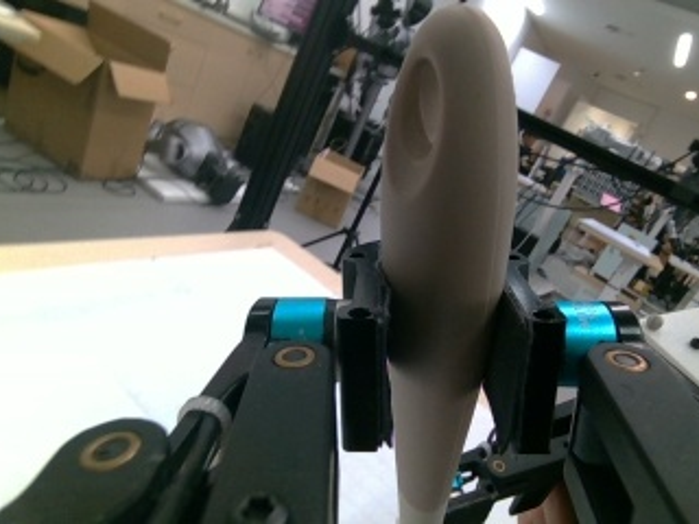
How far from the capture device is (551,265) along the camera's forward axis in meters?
3.968

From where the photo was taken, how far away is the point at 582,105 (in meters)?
4.419

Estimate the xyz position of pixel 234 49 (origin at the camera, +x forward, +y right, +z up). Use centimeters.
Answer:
(302.3, -71.3, 133.6)

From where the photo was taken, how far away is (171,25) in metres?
2.635

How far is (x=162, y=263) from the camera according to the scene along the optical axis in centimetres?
54.9

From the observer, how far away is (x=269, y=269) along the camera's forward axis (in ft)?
2.111

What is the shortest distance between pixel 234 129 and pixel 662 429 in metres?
3.512

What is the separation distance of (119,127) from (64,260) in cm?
184.7

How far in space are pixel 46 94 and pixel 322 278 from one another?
1962mm

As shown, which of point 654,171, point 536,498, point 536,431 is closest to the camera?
point 536,431

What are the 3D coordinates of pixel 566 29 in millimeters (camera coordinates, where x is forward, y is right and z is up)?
(4312, 2053, 2200)

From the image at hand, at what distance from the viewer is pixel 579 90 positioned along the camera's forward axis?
4394 mm

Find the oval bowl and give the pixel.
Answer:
[451,132]

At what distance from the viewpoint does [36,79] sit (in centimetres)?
206.9

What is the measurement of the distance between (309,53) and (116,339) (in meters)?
1.152

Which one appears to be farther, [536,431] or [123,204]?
[123,204]

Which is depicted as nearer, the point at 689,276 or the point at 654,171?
the point at 654,171

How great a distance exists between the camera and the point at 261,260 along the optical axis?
65.4 centimetres
